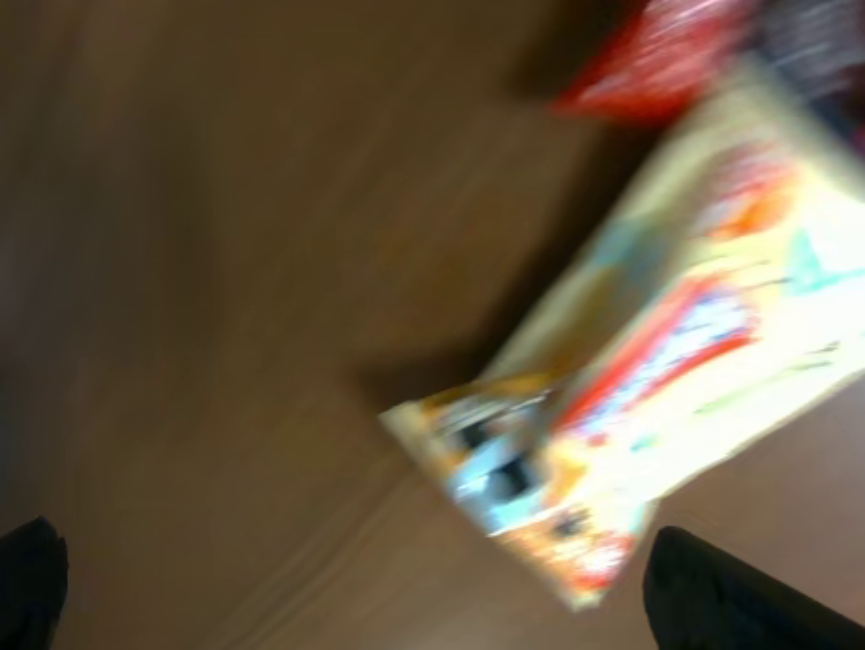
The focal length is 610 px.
**Tell me how far the end effector's fingertips are from the yellow snack packet near (678, 393). In mm, please. Tell me briefly.**
The yellow snack packet near (678, 393) is 206 millimetres away.

